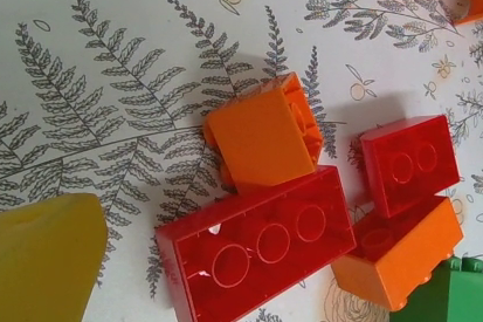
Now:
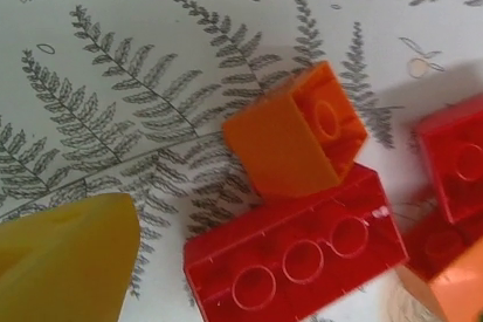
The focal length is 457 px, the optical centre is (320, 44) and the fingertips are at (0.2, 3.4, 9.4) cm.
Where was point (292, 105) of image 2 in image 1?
[282, 98]
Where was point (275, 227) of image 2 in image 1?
[255, 209]
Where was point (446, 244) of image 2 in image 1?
[379, 238]
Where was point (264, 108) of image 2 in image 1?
[248, 102]
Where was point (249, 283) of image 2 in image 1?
[225, 263]
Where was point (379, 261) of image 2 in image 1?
[333, 248]
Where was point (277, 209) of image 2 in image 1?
[252, 195]
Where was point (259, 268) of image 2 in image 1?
[236, 247]
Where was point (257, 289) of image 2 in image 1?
[232, 269]
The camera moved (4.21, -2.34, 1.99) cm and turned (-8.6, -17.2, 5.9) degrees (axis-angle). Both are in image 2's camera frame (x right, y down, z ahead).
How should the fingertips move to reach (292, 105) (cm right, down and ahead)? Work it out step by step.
Same point in image 1: (282, 98)
Lens distortion: small
With the camera's turn undone = (282, 98) rotated by (8.6, 17.2, -5.9) degrees = (423, 26)
Shift in x = 423 - 292 = 131 px
Pixels from centre = 423 - 320 = 103 px
Depth = (focal length * move right - pixels from centre * move ahead) / shift = (457 * 4.21 - 103 * 1.99) / 131 = (1923.97 - 204.97) / 131 = 1719 / 131 = 13.1 cm
Right of the camera = (x - centre x) * depth / focal length = (292 - 320) * 13.1 / 457 = -0.8 cm
Down from the camera = (y - centre y) * depth / focal length = (105 - 44) * 13.1 / 457 = 1.7 cm
Offset = (right, down, depth) - fingertips = (-0.8, 1.7, 13.1) - (0.2, 3.4, 9.4) = (-1.0, -1.7, 3.7) cm
Between the fingers? no
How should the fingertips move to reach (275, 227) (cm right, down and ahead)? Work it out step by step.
Same point in image 1: (255, 209)
Lens distortion: small
With the camera's turn undone = (255, 209) rotated by (8.6, 17.2, -5.9) degrees = (406, 134)
Shift in x = 406 - 275 = 131 px
Pixels from centre = 406 - 320 = 86 px
Depth = (focal length * move right - pixels from centre * move ahead) / shift = (457 * 4.21 - 86 * 1.99) / 131 = (1923.97 - 171.14) / 131 = 1752.83 / 131 = 13.4 cm
Right of the camera = (x - centre x) * depth / focal length = (275 - 320) * 13.4 / 457 = -1.3 cm
Down from the camera = (y - centre y) * depth / focal length = (227 - 44) * 13.4 / 457 = 5.4 cm
Offset = (right, down, depth) - fingertips = (-1.3, 5.4, 13.4) - (0.2, 3.4, 9.4) = (-1.5, 2.0, 4.0) cm
Between the fingers? no
